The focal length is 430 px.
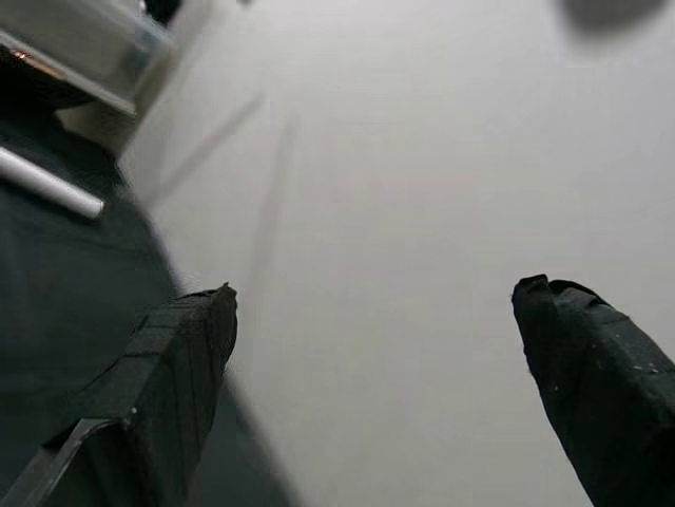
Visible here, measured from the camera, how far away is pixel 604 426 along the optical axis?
0.072 m

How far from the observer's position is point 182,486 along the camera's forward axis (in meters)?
0.077

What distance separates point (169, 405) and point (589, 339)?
0.074 m

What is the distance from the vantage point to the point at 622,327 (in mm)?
74

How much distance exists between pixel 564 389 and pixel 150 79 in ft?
2.617

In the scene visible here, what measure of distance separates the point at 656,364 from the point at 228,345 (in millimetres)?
86

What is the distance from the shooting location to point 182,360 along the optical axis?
0.076 m

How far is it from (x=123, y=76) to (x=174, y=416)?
0.769 meters

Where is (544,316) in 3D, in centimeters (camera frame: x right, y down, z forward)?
(4.3, 1.4, 8.9)

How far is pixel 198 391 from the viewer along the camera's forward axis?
84mm

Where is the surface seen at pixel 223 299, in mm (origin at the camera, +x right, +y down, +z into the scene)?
(-27, 12, 102)

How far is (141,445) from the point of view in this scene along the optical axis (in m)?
0.061

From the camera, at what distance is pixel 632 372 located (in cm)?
6.5

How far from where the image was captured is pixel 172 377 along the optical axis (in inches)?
2.82

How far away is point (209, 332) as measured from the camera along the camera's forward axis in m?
0.091

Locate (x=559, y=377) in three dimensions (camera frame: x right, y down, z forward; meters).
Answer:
(0.045, 0.026, 0.085)
